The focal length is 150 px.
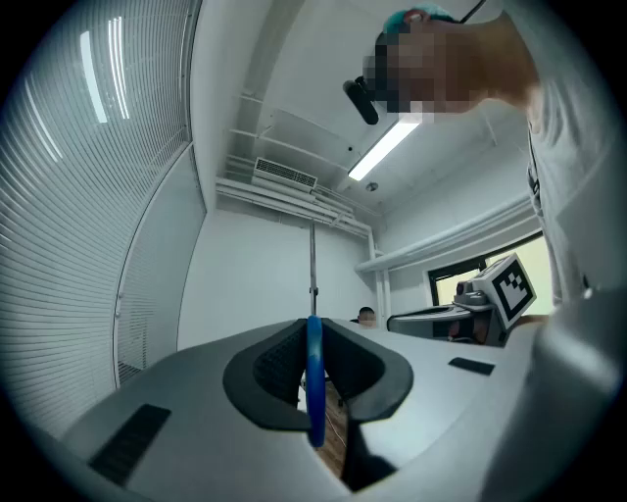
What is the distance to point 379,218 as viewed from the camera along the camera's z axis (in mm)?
3030

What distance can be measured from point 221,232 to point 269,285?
1.082 meters

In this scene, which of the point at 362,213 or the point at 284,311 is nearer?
the point at 284,311

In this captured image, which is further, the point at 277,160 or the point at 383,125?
the point at 277,160

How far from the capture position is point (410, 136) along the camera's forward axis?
1.600 m

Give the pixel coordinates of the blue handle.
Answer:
(316,377)

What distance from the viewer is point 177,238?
1.089 m

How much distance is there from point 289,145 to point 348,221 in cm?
159.9

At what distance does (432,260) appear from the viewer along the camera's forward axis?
2.109 meters

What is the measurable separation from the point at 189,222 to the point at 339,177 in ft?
7.711

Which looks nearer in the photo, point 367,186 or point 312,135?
point 312,135

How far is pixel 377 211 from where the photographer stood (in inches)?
119.79

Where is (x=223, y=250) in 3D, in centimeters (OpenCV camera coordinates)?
(-128.3, 2.0, 195.9)

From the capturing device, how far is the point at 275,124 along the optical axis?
1668 mm

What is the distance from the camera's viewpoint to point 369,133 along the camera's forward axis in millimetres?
1678

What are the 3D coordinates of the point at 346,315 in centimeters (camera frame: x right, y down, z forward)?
(60.9, 119.1, 249.4)

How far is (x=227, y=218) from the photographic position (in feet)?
7.018

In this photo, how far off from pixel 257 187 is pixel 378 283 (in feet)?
8.845
